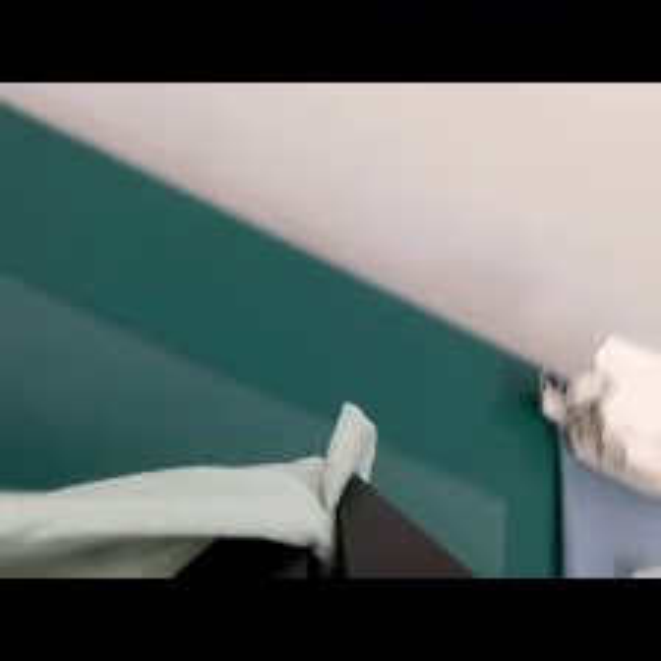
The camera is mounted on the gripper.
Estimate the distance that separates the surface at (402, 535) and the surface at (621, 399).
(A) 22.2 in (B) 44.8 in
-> (A)
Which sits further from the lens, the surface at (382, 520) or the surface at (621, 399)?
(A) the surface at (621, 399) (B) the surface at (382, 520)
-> (A)
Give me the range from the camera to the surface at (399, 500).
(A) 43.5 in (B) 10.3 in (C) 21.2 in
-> (C)
